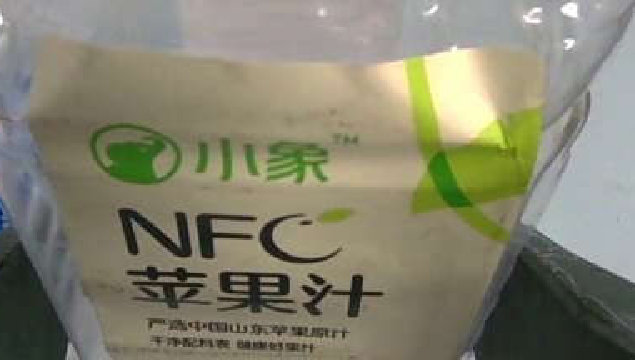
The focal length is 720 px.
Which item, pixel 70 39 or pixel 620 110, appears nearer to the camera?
pixel 70 39

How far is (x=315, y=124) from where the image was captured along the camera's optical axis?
0.074m

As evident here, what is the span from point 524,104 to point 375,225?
23 millimetres

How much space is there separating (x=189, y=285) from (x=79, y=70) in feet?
0.117

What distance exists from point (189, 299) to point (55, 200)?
0.91 inches

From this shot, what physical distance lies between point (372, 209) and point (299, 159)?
0.012 m

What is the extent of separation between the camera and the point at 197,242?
8.8 centimetres

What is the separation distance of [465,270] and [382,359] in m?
0.024

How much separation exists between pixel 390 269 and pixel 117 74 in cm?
4.2

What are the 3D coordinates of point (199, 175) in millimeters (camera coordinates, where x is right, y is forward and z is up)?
(-13, 79, 1)

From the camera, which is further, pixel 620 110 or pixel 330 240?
pixel 620 110

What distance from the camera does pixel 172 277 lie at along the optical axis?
0.093 meters

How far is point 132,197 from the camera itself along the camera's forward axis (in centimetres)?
8.2

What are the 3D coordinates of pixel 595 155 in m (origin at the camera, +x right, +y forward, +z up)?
(0.099, 0.260, 0.009)

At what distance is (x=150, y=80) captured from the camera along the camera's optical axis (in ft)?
0.232

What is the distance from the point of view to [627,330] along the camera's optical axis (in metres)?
0.082

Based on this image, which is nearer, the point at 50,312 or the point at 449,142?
the point at 449,142

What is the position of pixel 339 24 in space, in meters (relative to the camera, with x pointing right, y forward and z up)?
(0.002, 0.070, 0.016)

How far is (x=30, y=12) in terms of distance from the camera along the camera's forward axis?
7.1cm

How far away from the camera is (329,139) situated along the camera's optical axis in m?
0.075

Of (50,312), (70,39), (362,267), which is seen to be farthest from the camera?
(50,312)

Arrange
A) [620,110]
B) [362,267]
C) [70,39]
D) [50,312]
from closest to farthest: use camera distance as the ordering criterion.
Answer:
[70,39], [362,267], [50,312], [620,110]

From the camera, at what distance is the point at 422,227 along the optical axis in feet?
0.280
